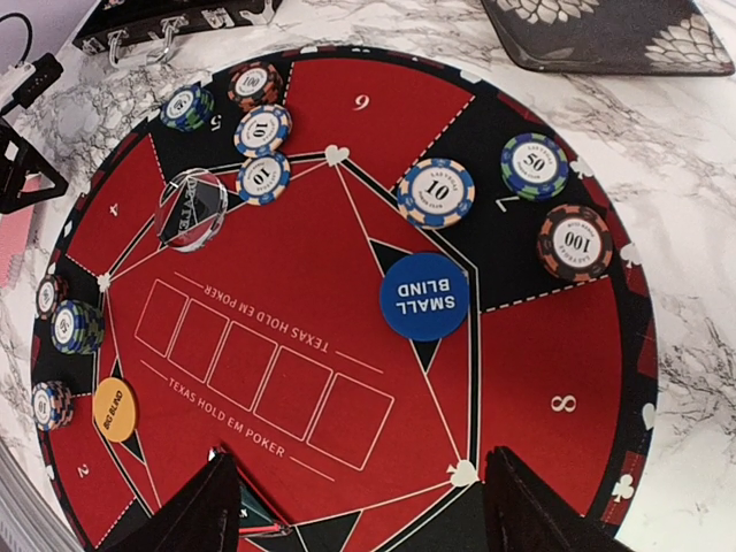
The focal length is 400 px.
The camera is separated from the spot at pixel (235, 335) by 9.3 inches.
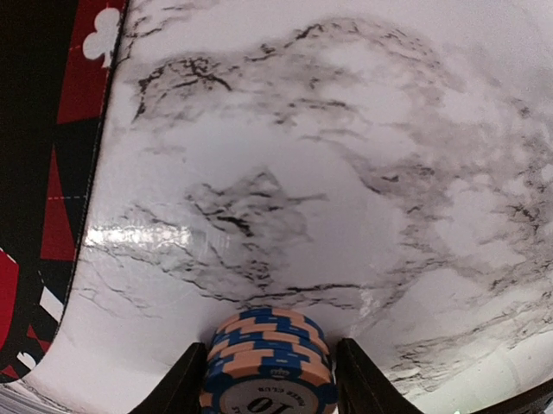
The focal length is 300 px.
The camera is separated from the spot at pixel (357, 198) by 3.0 inches.
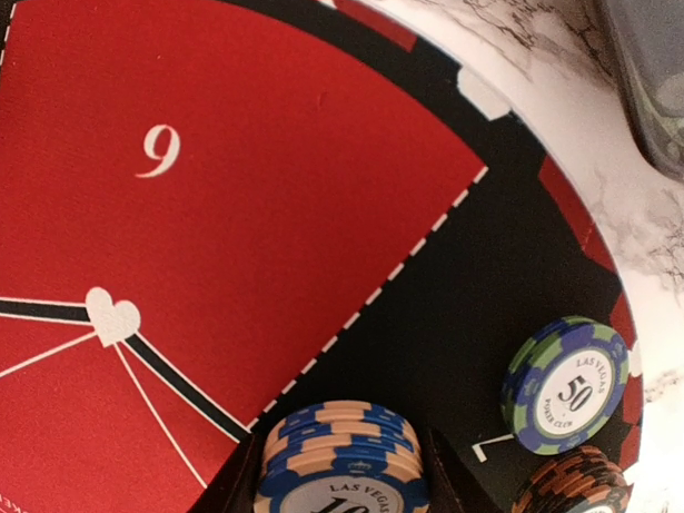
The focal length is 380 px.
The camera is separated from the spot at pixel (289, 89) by 3.1 inches.
